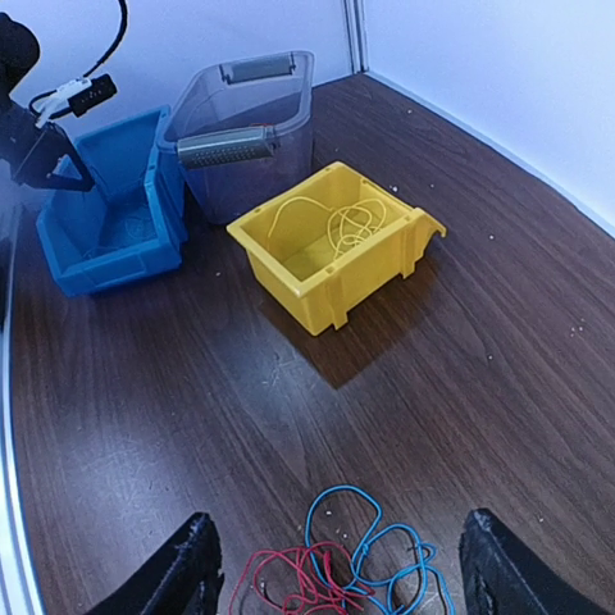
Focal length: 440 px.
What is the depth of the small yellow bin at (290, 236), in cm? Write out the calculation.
Real size ≈ 12.8 cm
Edges: (299, 185), (377, 288)
Size in pixels = √((377 − 299)² + (288 − 185)²) = 129 px
Distance from the camera = focal length × real size ÷ size in pixels = 440 × 12.8 ÷ 129 = 43.7 cm
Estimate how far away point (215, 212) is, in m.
0.50
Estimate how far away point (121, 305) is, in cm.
45.9
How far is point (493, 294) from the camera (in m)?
0.41
